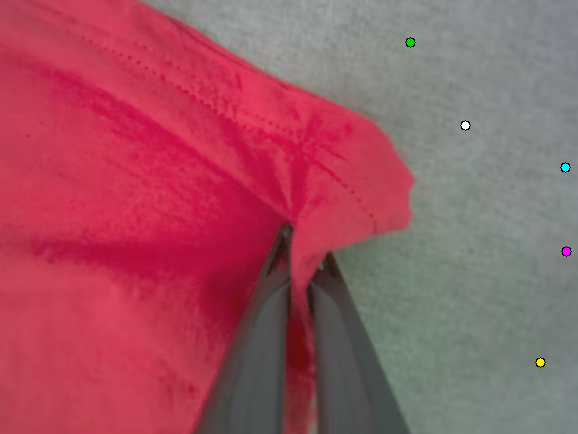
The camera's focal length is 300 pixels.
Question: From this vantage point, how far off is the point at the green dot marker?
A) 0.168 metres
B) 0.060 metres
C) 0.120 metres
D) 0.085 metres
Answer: D)

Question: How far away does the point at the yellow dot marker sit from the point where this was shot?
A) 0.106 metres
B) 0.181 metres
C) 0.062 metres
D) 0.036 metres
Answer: A)

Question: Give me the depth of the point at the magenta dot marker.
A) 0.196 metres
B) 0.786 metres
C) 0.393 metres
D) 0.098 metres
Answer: D)

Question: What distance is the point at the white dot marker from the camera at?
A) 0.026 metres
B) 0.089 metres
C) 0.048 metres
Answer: B)

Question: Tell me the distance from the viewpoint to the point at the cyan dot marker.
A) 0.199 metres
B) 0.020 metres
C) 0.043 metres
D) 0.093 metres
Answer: D)

